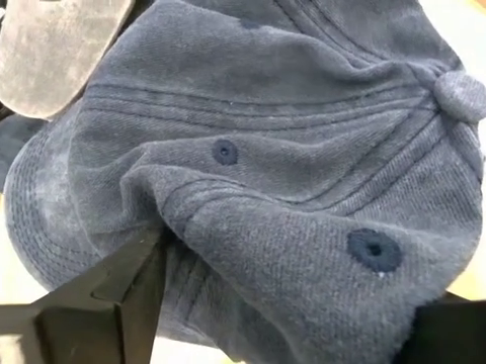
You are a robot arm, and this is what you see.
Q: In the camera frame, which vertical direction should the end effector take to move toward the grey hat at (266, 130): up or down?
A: Up
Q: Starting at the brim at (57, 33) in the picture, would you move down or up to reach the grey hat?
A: Down
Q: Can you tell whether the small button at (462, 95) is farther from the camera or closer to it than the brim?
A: Closer
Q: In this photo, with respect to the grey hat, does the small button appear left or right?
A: Right
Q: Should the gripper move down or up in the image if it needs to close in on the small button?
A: Up
